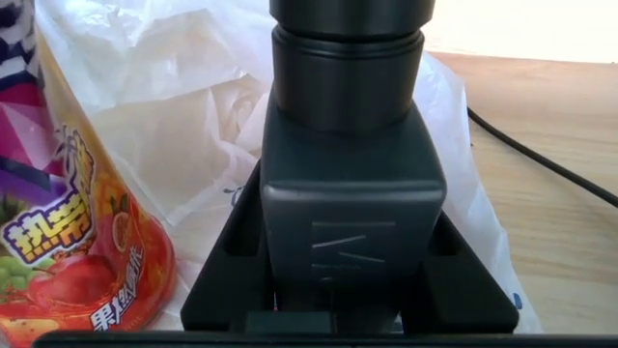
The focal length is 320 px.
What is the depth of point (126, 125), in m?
0.192
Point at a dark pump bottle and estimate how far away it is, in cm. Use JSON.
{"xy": [352, 185], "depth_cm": 5.8}
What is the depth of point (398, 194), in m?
0.059
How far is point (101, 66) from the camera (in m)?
0.172
